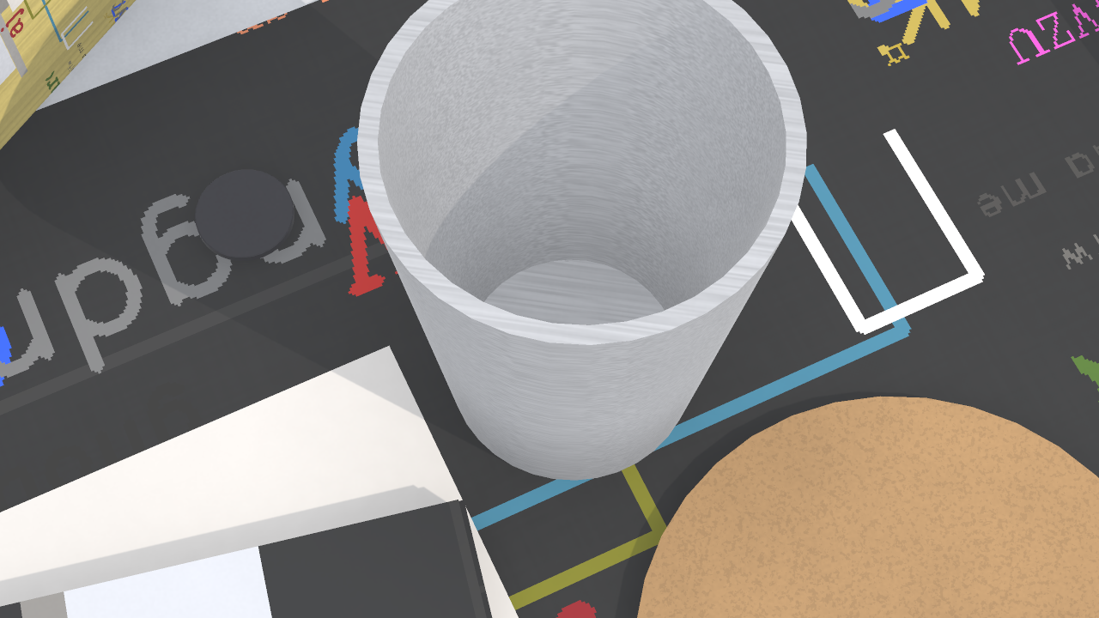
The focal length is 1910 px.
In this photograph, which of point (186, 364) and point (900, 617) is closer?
point (900, 617)

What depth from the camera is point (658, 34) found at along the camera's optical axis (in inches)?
11.89

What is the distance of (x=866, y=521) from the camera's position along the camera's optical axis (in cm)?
34.6

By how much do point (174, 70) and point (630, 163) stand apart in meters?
0.107

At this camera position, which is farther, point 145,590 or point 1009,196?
point 1009,196

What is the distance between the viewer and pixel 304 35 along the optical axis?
0.391m

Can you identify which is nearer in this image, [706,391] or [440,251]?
[440,251]

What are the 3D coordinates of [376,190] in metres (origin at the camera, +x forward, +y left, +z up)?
(0.276, 0.025, 0.017)

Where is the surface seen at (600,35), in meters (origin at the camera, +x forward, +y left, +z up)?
(0.306, -0.008, 0.044)

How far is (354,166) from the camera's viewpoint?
14.91 inches

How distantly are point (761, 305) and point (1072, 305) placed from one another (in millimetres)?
60

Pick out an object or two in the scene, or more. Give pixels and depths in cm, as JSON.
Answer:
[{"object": "cup", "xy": [579, 208], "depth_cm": 35.1}]

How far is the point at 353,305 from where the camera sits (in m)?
0.367

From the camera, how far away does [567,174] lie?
0.341 meters

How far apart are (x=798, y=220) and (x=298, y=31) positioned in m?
0.109

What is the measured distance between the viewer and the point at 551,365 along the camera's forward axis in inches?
10.95

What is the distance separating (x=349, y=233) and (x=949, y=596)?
0.434 ft

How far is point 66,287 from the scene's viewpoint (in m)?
0.368
